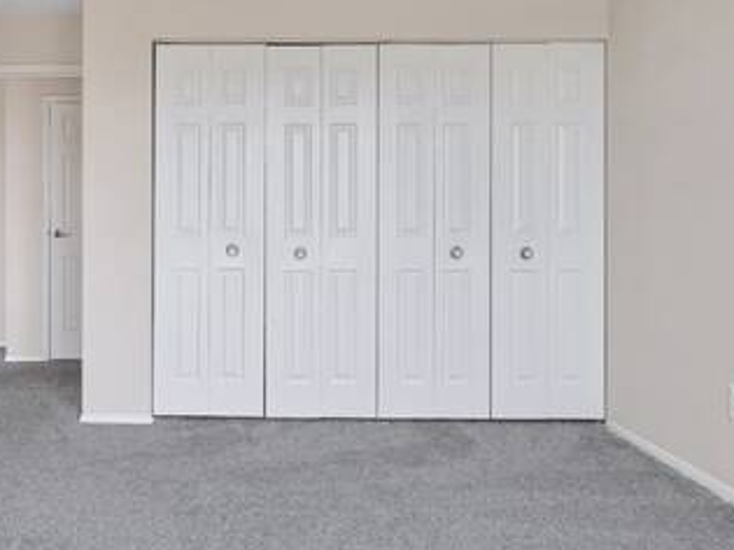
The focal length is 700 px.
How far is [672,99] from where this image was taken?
3205 mm

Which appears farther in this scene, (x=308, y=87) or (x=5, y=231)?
(x=5, y=231)

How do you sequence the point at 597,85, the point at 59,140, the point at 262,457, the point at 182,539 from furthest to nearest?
the point at 59,140
the point at 597,85
the point at 262,457
the point at 182,539

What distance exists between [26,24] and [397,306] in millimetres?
2708

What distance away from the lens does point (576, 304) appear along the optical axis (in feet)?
12.5

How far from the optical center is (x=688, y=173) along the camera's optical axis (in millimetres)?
3110

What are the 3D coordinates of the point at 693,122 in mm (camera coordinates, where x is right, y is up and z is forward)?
(1298, 634, 3067)

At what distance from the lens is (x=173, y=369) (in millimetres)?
3592

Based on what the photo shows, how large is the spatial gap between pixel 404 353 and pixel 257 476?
3.68 ft

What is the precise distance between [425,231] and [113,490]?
1941mm

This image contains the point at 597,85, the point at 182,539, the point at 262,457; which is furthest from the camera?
the point at 597,85

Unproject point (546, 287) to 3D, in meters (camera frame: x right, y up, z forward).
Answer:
(0.88, -0.05, 3.80)

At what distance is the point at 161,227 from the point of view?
11.5ft

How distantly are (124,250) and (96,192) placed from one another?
0.33 meters

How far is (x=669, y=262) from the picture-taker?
328cm

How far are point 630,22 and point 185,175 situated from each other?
228 cm

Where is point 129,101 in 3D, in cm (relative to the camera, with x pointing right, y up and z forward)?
(-122, 89, 341)

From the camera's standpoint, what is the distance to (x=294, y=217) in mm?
3612

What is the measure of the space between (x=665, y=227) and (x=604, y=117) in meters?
0.74

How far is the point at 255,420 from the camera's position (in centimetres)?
366

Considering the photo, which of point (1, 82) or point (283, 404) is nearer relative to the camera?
point (283, 404)

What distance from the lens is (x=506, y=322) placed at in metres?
3.79

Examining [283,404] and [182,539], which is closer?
[182,539]
